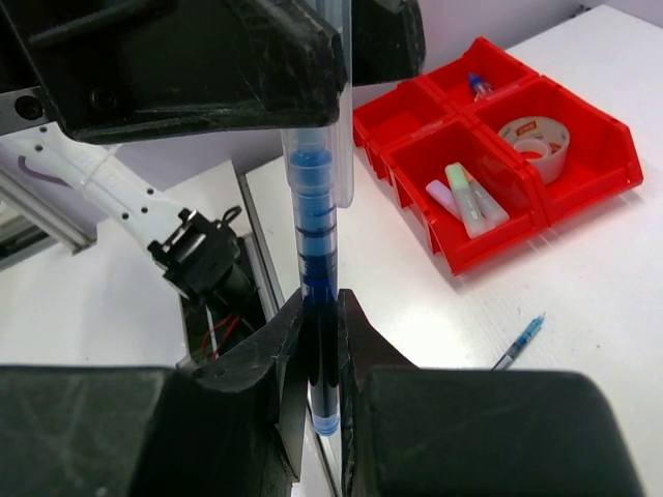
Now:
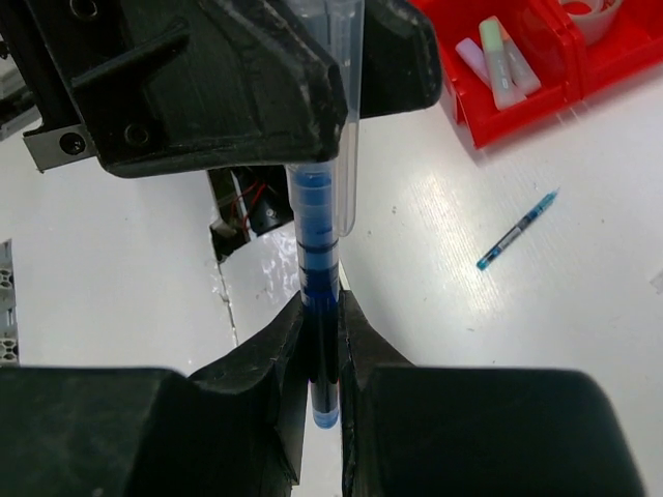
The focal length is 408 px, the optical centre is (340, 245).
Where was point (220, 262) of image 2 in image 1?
hidden
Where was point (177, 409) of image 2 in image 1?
on the gripper
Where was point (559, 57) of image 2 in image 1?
[521, 189]
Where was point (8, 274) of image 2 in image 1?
out of view
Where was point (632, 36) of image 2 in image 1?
[583, 176]
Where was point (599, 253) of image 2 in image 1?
[602, 381]
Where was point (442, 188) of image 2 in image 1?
[424, 318]
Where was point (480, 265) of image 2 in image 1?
hidden
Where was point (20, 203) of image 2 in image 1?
out of view
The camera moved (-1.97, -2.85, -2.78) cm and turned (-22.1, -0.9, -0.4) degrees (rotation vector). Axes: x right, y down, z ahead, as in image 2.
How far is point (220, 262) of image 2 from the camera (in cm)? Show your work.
In image 1: hidden, so can't triangulate
Depth: about 54.6 cm
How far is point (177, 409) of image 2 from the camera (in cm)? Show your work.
In image 1: it moves with the camera, so can't triangulate
Depth: about 3.3 cm
